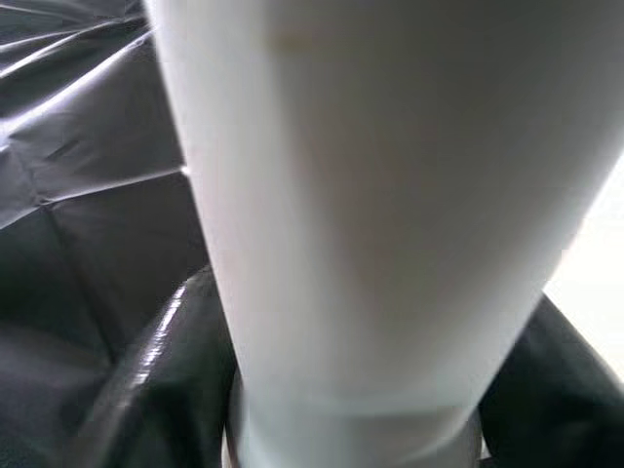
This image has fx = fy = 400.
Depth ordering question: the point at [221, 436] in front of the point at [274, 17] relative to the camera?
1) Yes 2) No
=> 2) No
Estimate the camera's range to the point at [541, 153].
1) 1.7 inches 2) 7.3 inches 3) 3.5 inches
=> 1) 1.7 inches
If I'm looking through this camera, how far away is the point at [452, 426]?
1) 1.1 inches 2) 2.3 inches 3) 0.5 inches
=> 2) 2.3 inches
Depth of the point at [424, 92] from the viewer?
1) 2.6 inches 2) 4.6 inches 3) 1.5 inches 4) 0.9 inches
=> 3) 1.5 inches
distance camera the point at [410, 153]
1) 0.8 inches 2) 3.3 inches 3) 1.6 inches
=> 3) 1.6 inches
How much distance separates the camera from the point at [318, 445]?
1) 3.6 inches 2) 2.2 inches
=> 2) 2.2 inches
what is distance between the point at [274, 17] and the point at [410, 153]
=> 0.7 inches
